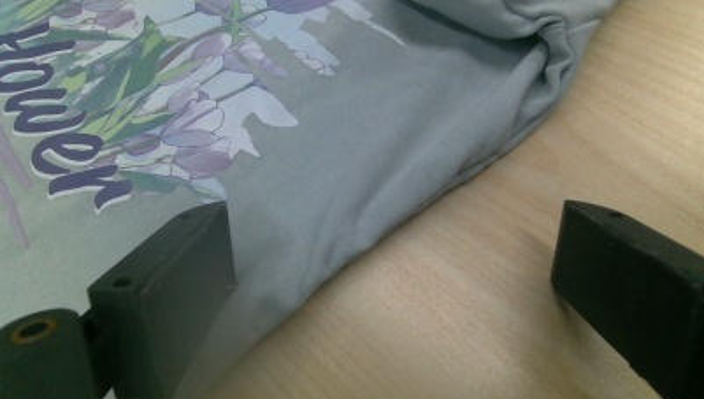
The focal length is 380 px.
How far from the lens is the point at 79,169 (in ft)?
0.388

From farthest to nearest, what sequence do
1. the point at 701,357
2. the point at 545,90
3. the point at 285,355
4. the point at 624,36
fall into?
1. the point at 624,36
2. the point at 545,90
3. the point at 285,355
4. the point at 701,357

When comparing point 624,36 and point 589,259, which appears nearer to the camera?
point 589,259

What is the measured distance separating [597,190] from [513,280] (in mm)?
40

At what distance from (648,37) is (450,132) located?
95mm

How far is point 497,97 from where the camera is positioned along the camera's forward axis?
0.379 ft

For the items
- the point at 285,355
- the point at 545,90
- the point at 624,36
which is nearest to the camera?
the point at 285,355

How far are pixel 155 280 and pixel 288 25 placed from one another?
11.5cm

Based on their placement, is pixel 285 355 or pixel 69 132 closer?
pixel 285 355

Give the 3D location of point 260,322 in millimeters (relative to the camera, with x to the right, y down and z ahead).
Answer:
(-23, 31, 96)

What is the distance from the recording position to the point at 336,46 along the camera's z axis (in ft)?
0.454

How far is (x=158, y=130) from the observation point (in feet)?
0.405

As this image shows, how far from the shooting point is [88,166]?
11.9 centimetres

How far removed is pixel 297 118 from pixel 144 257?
70mm

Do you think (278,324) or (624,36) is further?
(624,36)

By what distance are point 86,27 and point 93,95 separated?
0.122ft

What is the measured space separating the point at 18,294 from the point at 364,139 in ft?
0.340

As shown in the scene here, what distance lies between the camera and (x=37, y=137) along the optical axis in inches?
4.92

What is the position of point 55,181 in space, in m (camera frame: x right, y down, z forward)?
(-0.091, -0.005, 0.117)

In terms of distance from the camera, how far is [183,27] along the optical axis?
145 mm

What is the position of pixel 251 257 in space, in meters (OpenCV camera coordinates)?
(-0.027, 0.016, 0.104)

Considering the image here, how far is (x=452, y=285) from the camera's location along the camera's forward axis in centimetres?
9.9

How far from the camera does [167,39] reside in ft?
0.466
